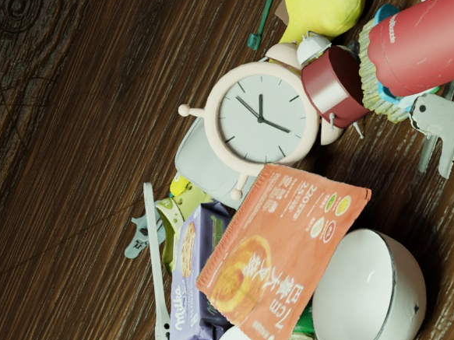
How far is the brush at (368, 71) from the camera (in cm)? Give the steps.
Opposite edges: (363, 26), (409, 116)
Physical span parallel to the image plane: about 10.3 cm
Apparent span = sqrt((409 - 363)^2 + (116 - 26)^2) = 101 px
Focal length: about 710 px
Depth = focal length * physical span / apparent span = 710 * 10.3 / 101 = 72.4 cm
